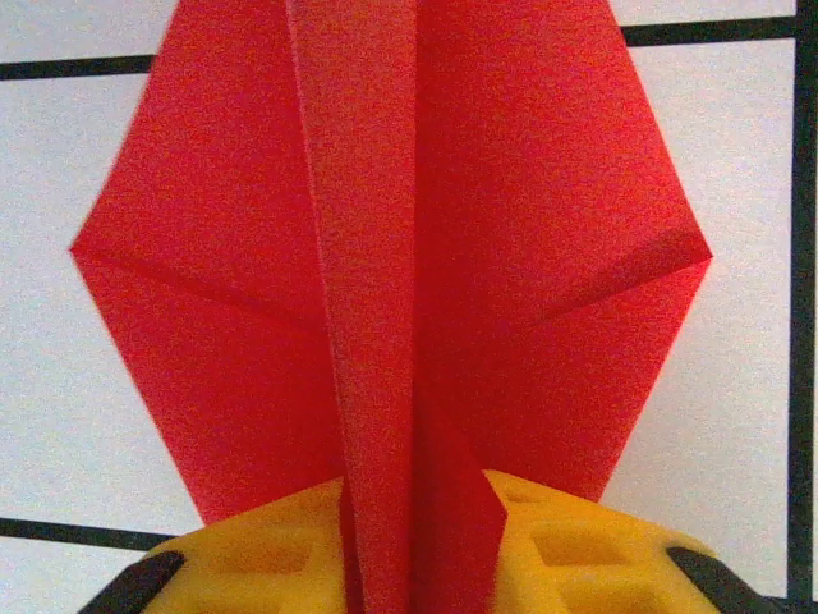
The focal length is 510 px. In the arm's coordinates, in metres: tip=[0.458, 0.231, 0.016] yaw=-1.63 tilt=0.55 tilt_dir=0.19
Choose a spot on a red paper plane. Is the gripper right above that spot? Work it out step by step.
Red paper plane: at (511, 218)
Going straight down, the gripper lands at: (421, 494)
Error right in the picture ~ 0.018 m
Error up in the picture ~ 0.051 m
Picture right, in the arm's axes = (cos(yaw), sin(yaw)) = (cos(-1.63), sin(-1.63)) = (-0.059, -0.998)
Picture up, in the arm's axes = (-sin(yaw), cos(yaw)) = (0.998, -0.059)
Move = error right * picture right + error up * picture up = 0.018 * (-0.059, -0.998) + 0.051 * (0.998, -0.059) = (0.050, -0.021) m
Target = tip + move = (0.458, 0.231) + (0.050, -0.021) = (0.508, 0.210) m
Length of the move = sqrt(0.050**2 + (-0.021)**2) = 0.054 m
Lined up (within 0.02 m)? 0.054 >= 0.02, so no
